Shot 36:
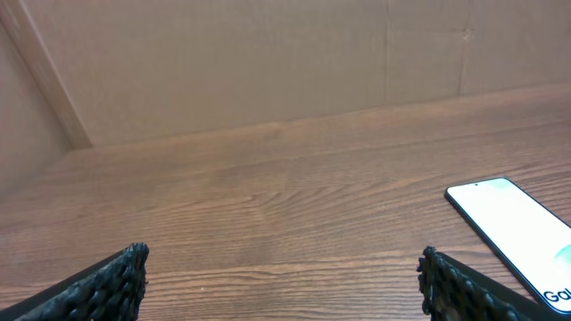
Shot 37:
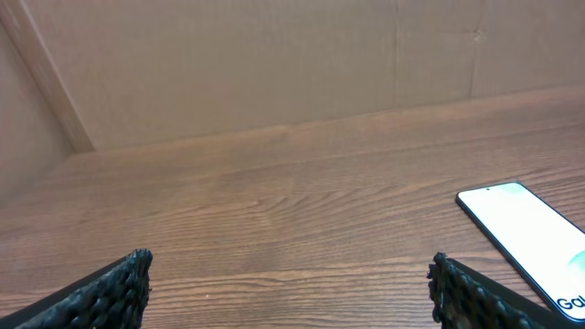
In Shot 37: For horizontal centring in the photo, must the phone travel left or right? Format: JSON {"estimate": "left"}
